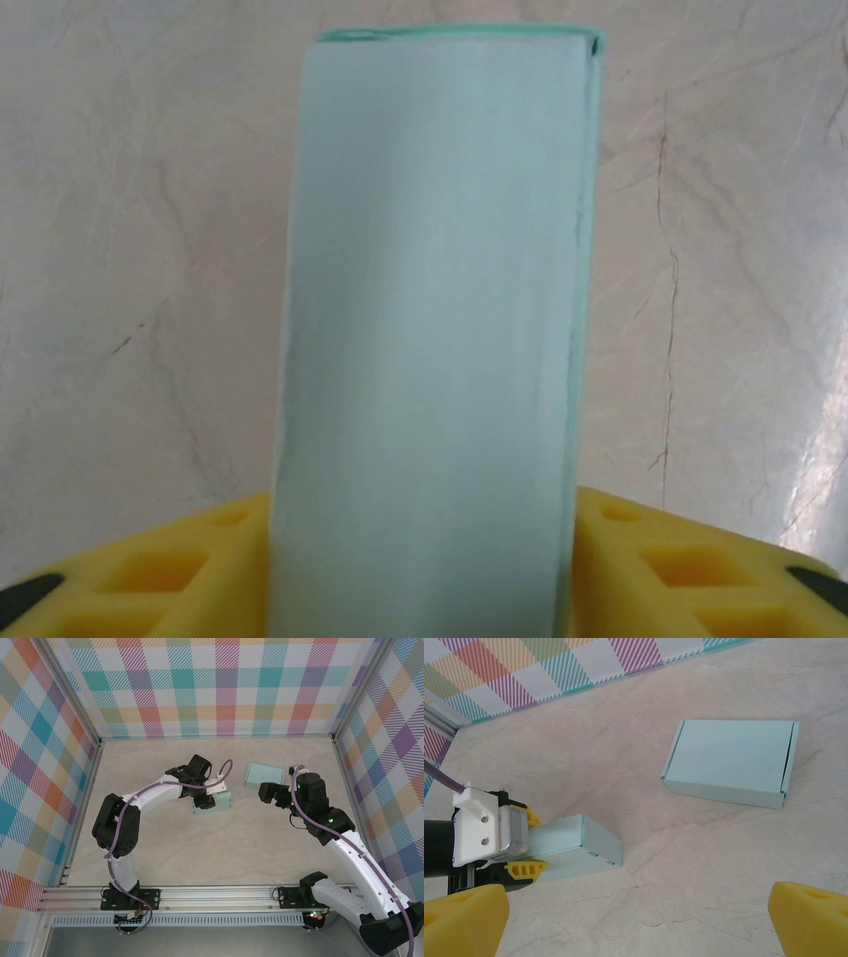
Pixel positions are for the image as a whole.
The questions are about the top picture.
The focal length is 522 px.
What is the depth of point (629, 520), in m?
0.08
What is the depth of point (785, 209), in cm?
15.3
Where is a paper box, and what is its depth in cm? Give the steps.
Position in the image: (438, 306)
Edge pixels: (285, 323), (583, 341)
Size in pixels = √((583 - 285)² + (341 - 323)²) = 299 px
True size ≈ 3.9 cm
Depth = focal length · true size / size in pixels = 522 · 3.9 / 299 = 6.8 cm
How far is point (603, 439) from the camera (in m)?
0.16
